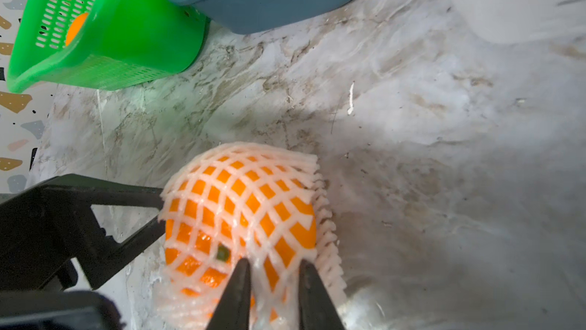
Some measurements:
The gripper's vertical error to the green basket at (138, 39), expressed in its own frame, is 6.0 cm up.
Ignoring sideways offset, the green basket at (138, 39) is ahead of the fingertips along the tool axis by 14.0 cm.
